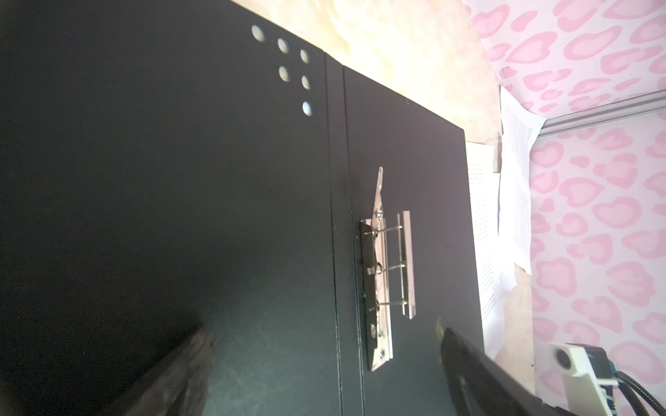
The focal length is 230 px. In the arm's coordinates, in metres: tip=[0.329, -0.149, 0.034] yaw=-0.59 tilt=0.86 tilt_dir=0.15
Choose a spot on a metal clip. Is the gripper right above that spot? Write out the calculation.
Metal clip: at (373, 226)
Spot straight below the gripper: (278, 317)
Offset right in the image ≈ 0.069 m
Offset up in the image ≈ 0.044 m
Image right, in the arm's axes = (cos(yaw), sin(yaw)) = (cos(-0.59), sin(-0.59)) = (0.831, -0.556)
Image up, in the arm's axes = (-sin(yaw), cos(yaw)) = (0.556, 0.831)
Move = offset right × image right + offset up × image up = 0.069 × (0.831, -0.556) + 0.044 × (0.556, 0.831) = (0.082, -0.002) m
Target = tip + move = (0.329, -0.149) + (0.082, -0.002) = (0.411, -0.151) m
Length of the move = √(0.082² + (-0.002)²) = 0.082 m
Lined up (within 0.02 m)? 0.082 ≥ 0.02, so no
